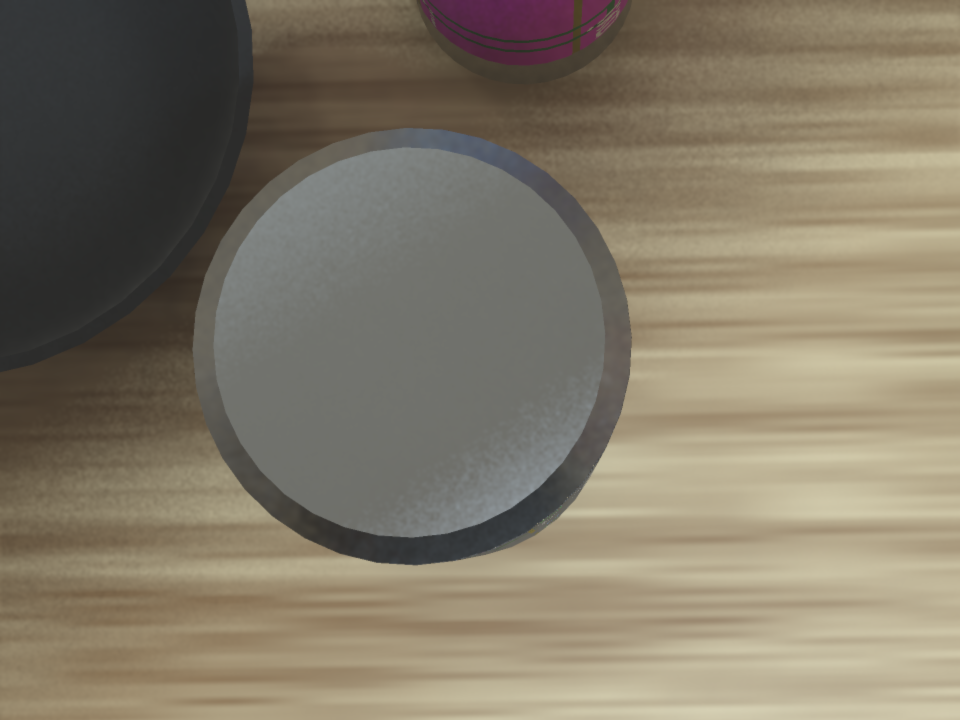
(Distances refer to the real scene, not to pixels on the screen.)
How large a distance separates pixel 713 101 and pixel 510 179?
0.137 m

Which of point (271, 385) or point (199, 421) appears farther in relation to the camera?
point (199, 421)

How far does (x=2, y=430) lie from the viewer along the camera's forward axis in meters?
0.365

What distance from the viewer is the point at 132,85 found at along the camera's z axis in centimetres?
36.8

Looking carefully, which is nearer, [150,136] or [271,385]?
[271,385]

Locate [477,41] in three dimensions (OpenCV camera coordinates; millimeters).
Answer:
(-1, -67, 342)

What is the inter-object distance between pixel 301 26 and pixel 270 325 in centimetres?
15.0

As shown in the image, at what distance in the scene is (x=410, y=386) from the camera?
9.39 inches

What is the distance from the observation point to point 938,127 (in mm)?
362

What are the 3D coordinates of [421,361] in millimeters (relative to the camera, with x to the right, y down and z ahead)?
(-9, 0, 239)

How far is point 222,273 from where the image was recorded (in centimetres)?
24.3

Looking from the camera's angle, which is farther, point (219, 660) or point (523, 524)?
point (219, 660)

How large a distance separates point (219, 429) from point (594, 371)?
56 mm

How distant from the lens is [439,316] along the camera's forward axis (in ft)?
0.786

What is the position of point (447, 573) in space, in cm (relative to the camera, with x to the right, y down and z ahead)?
(-0.7, 4.7, 35.7)

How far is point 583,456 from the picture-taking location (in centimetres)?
23.8

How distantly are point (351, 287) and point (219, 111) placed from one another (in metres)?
0.122

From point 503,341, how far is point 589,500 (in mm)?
125

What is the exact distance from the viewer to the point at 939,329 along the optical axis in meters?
0.357

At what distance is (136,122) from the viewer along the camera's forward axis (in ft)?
1.204

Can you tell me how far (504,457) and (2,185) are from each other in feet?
0.589
